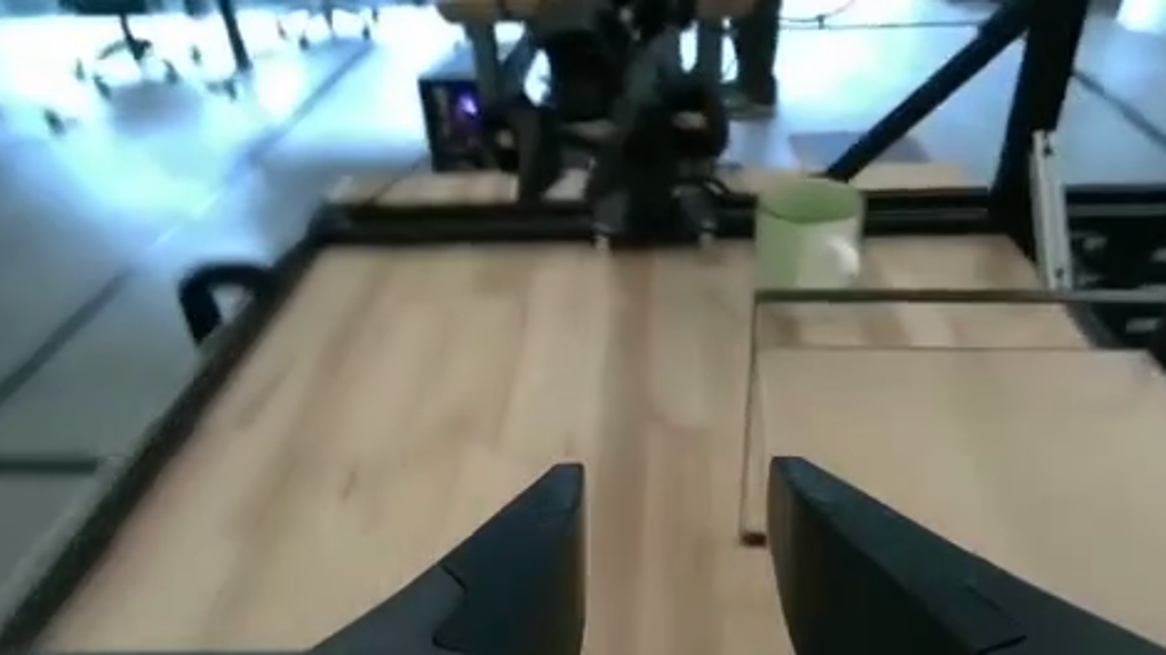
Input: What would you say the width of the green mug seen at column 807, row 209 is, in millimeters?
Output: 84 mm
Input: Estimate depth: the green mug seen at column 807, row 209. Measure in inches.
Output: 27 in
